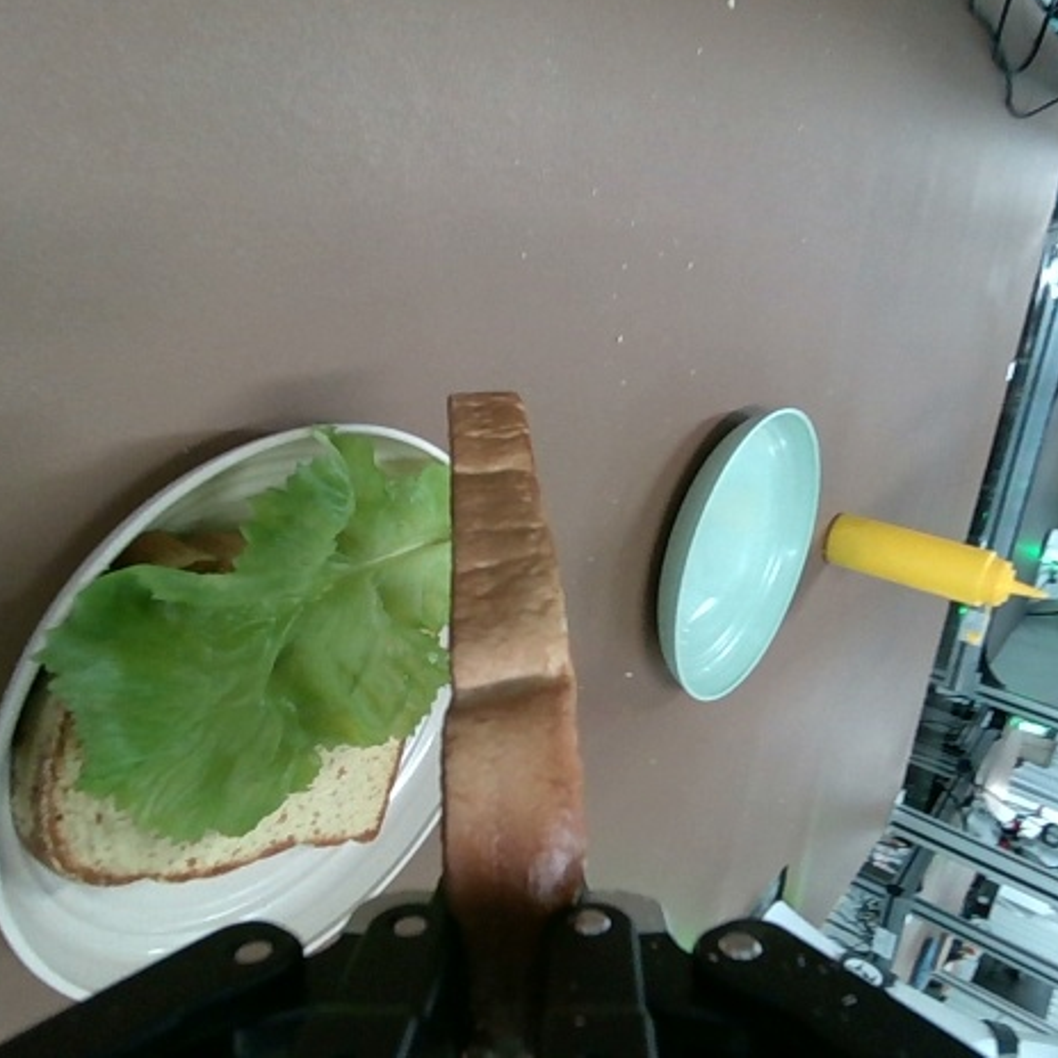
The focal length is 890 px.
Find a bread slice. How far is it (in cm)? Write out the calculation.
Position in the image: (514, 840)
Endpoints: (445, 722), (575, 722)
Size in the image = 575 - 445 = 130 px
True size: about 1.9 cm
Distance = focal length * true size / size in the image = 890 * 1.9 / 130 = 13.0 cm
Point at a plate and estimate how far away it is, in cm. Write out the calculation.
Position in the image: (737, 550)
Endpoints: (686, 686), (790, 409)
Size in the image = sqrt((790 - 686)^2 + (686 - 409)^2) = 296 px
True size: about 19.8 cm
Distance = focal length * true size / size in the image = 890 * 19.8 / 296 = 59.5 cm
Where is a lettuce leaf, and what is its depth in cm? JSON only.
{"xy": [206, 687], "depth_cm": 25.1}
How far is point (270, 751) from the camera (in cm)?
27.9
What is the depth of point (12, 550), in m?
0.234
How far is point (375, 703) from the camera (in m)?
0.291
